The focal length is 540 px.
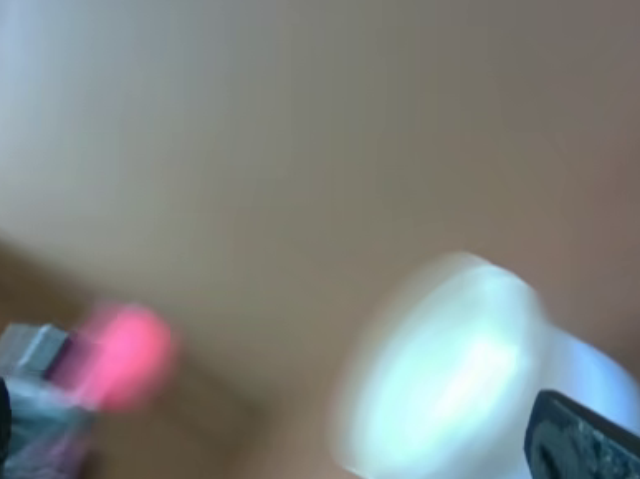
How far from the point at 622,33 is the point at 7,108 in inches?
33.71

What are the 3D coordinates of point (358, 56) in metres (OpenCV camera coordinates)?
(0.042, -0.207, 0.605)

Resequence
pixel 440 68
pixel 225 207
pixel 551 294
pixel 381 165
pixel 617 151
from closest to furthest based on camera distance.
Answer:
pixel 551 294
pixel 617 151
pixel 440 68
pixel 381 165
pixel 225 207

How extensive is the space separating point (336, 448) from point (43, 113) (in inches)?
26.18

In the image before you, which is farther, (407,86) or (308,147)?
(308,147)

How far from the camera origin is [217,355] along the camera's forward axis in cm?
107.3

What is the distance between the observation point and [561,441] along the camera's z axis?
0.090 metres

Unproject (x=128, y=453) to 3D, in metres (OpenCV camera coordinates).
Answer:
(-0.355, 0.396, 0.976)

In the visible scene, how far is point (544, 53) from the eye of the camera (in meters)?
0.548

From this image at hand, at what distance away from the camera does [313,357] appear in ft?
3.204

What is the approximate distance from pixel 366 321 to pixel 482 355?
1.463 ft

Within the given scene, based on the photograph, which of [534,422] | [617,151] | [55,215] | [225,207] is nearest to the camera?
[534,422]

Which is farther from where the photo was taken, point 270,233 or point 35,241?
point 35,241

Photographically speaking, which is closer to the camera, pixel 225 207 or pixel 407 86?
pixel 407 86

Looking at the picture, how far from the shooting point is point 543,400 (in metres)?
0.096

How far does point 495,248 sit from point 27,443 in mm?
518

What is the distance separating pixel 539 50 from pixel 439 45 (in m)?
0.098

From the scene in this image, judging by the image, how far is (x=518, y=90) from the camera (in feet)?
1.897

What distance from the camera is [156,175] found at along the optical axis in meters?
0.820

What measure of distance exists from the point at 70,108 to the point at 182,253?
0.298m

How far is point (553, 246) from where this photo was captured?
543 millimetres

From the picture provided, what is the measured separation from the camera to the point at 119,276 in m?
1.017

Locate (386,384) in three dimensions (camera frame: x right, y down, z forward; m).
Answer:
(0.052, 0.115, 0.439)
